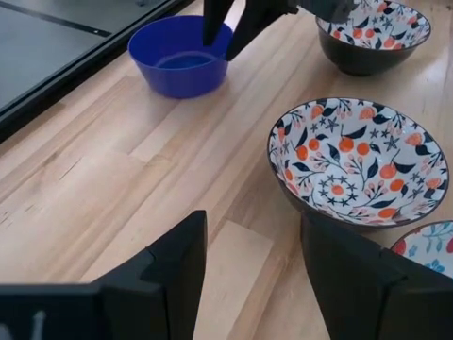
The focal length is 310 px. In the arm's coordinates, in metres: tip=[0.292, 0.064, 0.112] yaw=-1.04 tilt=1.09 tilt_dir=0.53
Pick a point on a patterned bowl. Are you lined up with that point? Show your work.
Patterned bowl: pixel (352, 48)
Spot straight below the gripper: (247, 328)
Gap right in the image ≈ 0.115 m
Gap up in the image ≈ 0.239 m
Image right, in the arm's axes = (cos(yaw), sin(yaw)) = (cos(-1.04), sin(-1.04)) = (0.506, -0.862)
Image up, in the arm's axes = (-sin(yaw), cos(yaw)) = (0.862, 0.506)
Move = gap right × image right + gap up × image up = 0.115 × (0.506, -0.862) + 0.239 × (0.862, 0.506) = (0.264, 0.022) m
Target = tip + move = (0.292, 0.064) + (0.264, 0.022) = (0.556, 0.086) m
Distance to move = √(0.264² + 0.022²) = 0.265 m
Lined up (within 0.02 m)? 0.265 ≥ 0.02, so no
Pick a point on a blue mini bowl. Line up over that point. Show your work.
Blue mini bowl: pixel (197, 76)
Spot straight below the gripper: (247, 328)
Gap right in the image ≈ -0.043 m
Gap up in the image ≈ 0.231 m
Image right, in the arm's axes = (cos(yaw), sin(yaw)) = (cos(-1.04), sin(-1.04)) = (0.506, -0.862)
Image up, in the arm's axes = (-sin(yaw), cos(yaw)) = (0.862, 0.506)
Move = gap right × image right + gap up × image up = -0.043 × (0.506, -0.862) + 0.231 × (0.862, 0.506) = (0.177, 0.154) m
Target = tip + move = (0.292, 0.064) + (0.177, 0.154) = (0.469, 0.218) m
Distance to move = √(0.177² + 0.154²) = 0.235 m
Lined up to begin with (within 0.02 m)? 0.235 ≥ 0.02, so no
